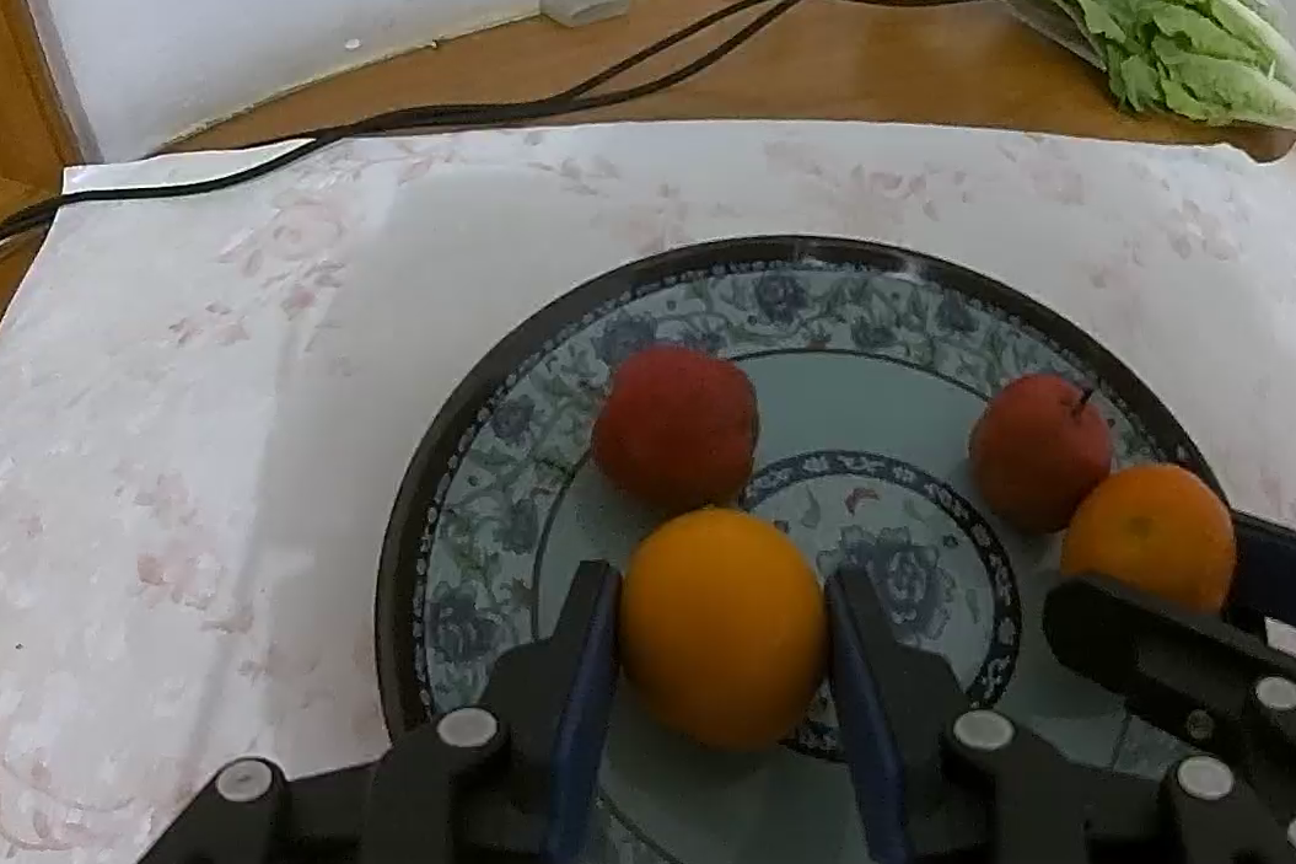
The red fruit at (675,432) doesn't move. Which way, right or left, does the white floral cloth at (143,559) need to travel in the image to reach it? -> right
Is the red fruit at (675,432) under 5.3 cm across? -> yep
